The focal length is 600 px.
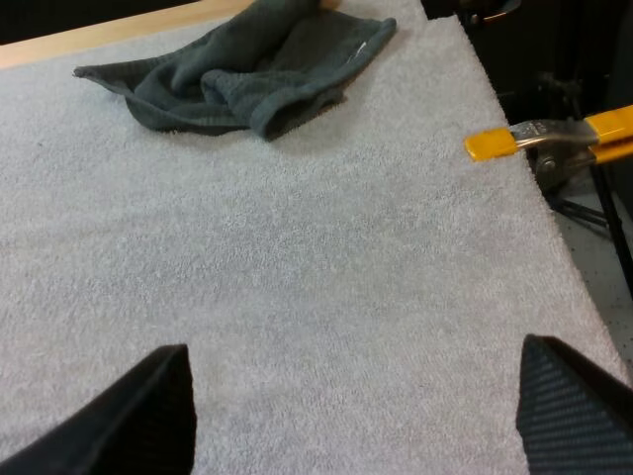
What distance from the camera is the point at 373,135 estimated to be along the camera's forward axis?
0.49m

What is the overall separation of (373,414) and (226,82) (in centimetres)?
30.7

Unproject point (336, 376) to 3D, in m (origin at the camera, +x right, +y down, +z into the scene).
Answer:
(0.008, 0.077, 0.360)

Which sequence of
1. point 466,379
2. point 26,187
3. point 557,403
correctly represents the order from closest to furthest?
point 557,403
point 466,379
point 26,187

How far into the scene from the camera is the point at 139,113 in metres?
0.53

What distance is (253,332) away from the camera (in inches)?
15.28

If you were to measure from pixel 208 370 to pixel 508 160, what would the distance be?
262 mm

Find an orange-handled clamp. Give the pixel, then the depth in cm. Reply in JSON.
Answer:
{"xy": [544, 139], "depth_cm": 46.0}

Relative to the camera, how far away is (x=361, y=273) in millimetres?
403

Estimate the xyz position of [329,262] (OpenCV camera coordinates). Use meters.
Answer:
(0.004, 0.011, 0.413)

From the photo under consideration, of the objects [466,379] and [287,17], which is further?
[287,17]

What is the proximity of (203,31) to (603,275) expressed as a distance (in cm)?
80.9

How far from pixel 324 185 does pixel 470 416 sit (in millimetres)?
205

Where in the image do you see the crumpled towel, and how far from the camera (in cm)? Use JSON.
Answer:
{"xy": [242, 74], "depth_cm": 51.4}

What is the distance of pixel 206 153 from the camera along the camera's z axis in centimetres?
50.1

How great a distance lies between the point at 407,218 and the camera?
16.82 inches

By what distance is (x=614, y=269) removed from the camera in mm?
1070

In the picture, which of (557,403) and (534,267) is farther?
(534,267)

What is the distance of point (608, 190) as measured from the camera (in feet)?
3.43
